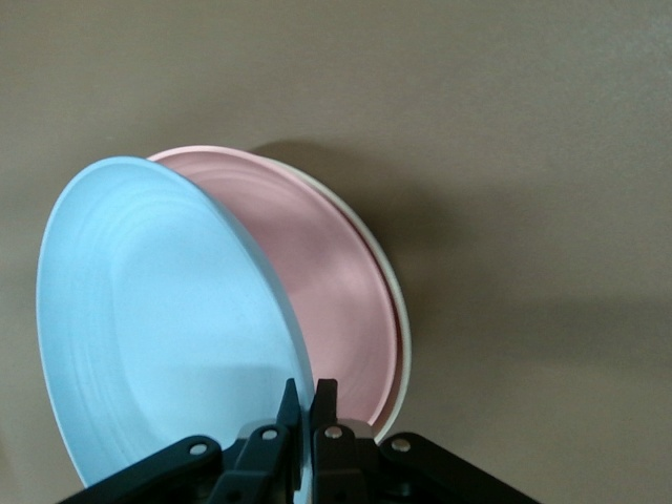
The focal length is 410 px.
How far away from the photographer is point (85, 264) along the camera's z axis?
219mm

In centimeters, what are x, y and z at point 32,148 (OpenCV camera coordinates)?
(-25.2, -8.6, 33.1)

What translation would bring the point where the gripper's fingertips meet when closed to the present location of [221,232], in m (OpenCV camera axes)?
(-0.041, -0.069, 0.014)

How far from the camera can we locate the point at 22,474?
0.484 metres

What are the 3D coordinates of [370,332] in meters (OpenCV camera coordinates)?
(0.017, 0.042, 0.216)

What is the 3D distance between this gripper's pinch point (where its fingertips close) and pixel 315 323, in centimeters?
6.9

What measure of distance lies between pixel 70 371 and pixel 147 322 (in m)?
0.061

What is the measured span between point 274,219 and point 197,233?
50 millimetres

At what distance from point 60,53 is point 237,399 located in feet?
0.917

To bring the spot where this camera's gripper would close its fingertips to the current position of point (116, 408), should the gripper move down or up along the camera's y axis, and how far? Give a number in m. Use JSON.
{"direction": "down", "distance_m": 0.030}

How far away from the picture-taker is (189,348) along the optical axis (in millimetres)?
207

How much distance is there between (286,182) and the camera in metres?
0.216

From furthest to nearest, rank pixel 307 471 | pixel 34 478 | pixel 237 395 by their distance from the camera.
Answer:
pixel 34 478 → pixel 237 395 → pixel 307 471

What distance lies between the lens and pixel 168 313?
0.687ft

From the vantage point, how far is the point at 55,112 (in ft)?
1.007

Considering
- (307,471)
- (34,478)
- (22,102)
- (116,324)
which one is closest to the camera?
(307,471)

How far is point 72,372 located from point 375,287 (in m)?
0.181

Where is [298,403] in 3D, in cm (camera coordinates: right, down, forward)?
(-1.4, 5.1, 13.9)

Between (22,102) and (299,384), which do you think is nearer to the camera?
(299,384)

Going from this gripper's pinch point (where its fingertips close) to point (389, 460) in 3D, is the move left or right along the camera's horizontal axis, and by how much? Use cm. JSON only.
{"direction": "right", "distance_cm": 2.4}

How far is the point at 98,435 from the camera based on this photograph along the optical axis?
228 mm

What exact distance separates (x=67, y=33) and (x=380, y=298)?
0.941 ft

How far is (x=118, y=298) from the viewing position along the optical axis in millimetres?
225

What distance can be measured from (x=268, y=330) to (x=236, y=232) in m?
0.053

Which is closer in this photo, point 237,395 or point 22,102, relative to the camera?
point 237,395

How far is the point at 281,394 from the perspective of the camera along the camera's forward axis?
0.183m
